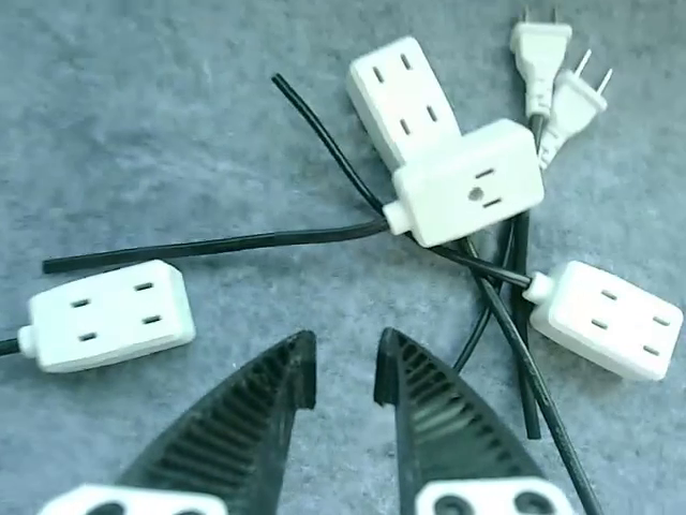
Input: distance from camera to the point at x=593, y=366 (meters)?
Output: 0.201 meters
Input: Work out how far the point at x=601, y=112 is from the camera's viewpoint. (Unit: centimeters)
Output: 21.8 centimeters
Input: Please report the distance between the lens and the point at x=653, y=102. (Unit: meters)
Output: 0.221 meters
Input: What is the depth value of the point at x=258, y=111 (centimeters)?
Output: 20.3 centimeters
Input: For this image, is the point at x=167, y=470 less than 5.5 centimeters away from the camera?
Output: nope
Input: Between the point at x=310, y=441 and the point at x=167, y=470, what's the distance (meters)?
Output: 0.112 meters
